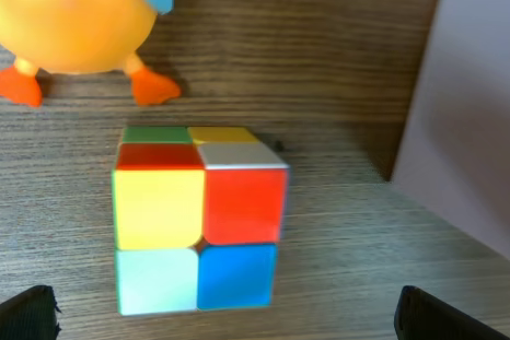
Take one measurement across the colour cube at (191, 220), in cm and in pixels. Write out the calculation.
Real span ≈ 4.9 cm
Opposite edges: (115, 220), (281, 220)
Span in the image = 281 - 115 = 166 px
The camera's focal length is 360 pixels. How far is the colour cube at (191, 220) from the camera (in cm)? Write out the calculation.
Distance from the camera = focal length × real span / span in the image = 360 × 4.9 / 166 = 10.6 cm
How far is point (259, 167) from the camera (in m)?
0.102
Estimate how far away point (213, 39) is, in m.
0.134
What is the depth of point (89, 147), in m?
0.140
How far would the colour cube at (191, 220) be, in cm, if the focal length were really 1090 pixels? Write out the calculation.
Distance from the camera = focal length × real span / span in the image = 1090 × 4.9 / 166 = 32.2 cm
